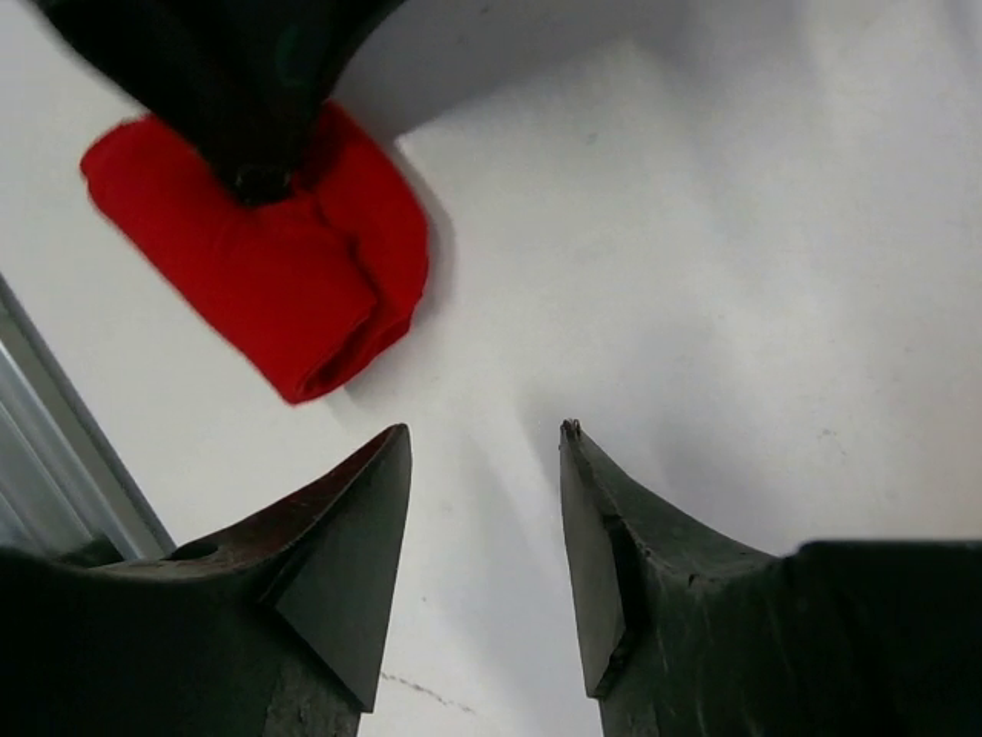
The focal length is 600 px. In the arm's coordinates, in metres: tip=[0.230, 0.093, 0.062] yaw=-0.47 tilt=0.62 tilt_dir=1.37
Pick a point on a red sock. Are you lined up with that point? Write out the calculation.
Red sock: pixel (292, 261)
Spot straight below the gripper: (520, 375)
Offset right in the image ≈ -0.063 m
Offset up in the image ≈ 0.040 m
Image right, in the arm's axes = (cos(yaw), sin(yaw)) = (cos(-0.47), sin(-0.47)) = (0.892, -0.453)
Image up, in the arm's axes = (-sin(yaw), cos(yaw)) = (0.453, 0.892)
Move = offset right × image right + offset up × image up = -0.063 × (0.892, -0.453) + 0.040 × (0.453, 0.892) = (-0.038, 0.064) m
Goal = tip + move = (0.230, 0.093) + (-0.038, 0.064) = (0.192, 0.157) m
Distance to move = √((-0.038)² + 0.064²) = 0.074 m
Lined up (within 0.02 m)? 0.074 ≥ 0.02, so no
